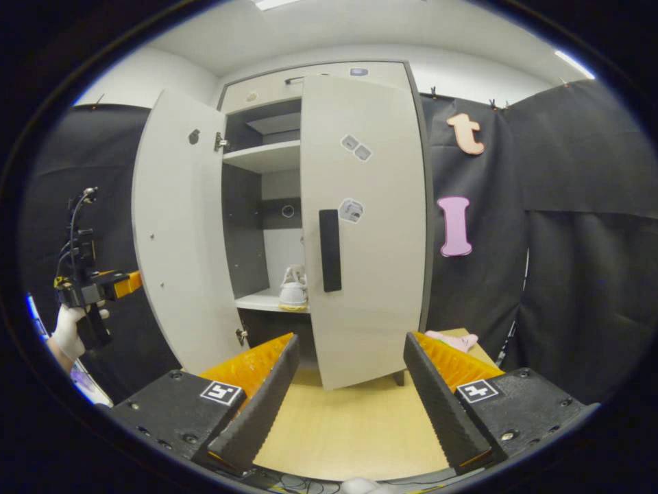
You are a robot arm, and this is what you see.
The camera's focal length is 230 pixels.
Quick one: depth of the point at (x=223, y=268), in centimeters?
52.1 centimetres

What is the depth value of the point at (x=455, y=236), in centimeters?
95.1 centimetres

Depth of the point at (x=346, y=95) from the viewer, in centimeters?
35.7 centimetres

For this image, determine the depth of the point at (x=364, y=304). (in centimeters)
43.7 centimetres

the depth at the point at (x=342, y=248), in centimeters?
41.2 centimetres

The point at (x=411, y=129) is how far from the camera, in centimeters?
39.3 centimetres

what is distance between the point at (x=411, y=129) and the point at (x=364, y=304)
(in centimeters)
44.6 centimetres

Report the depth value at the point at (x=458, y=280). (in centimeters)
97.5 centimetres

